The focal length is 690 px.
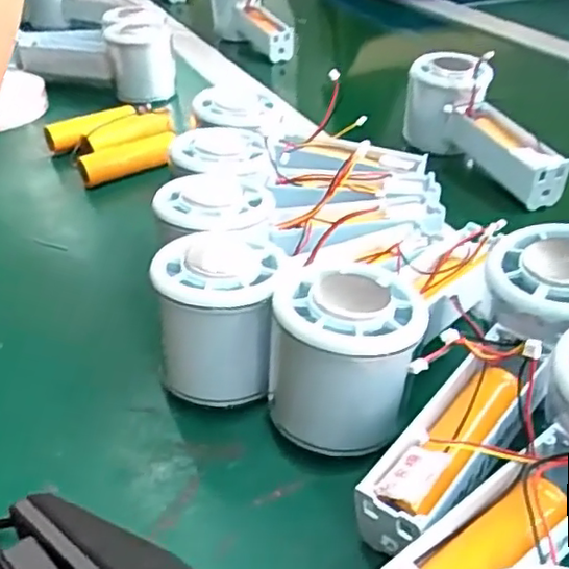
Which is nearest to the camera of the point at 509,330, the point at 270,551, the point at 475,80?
the point at 270,551

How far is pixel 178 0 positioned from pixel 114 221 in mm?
643

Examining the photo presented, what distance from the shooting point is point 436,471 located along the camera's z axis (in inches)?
8.85

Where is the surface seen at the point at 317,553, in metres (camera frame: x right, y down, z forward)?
(0.011, 0.094, 0.239)

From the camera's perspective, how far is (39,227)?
0.455 meters

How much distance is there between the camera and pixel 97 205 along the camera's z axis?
18.07 inches

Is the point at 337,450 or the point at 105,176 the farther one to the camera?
the point at 105,176

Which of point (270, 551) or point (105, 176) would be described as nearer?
point (270, 551)

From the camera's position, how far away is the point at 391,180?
395mm

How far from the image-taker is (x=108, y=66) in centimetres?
63.5

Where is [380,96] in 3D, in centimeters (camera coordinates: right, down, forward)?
(12.9, -25.2, 93.2)

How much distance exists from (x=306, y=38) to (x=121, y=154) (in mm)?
796

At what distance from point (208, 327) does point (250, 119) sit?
186mm

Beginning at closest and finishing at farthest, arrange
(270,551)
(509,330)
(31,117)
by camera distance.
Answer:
1. (270,551)
2. (509,330)
3. (31,117)

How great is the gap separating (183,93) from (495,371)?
48.8 cm

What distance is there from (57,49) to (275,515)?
0.532 metres

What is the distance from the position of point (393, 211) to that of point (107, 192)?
212mm

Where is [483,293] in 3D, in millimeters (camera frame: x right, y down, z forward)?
(80, 4, 278)

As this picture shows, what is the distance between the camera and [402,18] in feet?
3.228

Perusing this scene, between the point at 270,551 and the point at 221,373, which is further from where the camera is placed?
the point at 221,373

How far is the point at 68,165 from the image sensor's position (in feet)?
1.661

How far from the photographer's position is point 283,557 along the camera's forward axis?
0.241 metres

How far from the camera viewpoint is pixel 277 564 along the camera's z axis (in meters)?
0.239
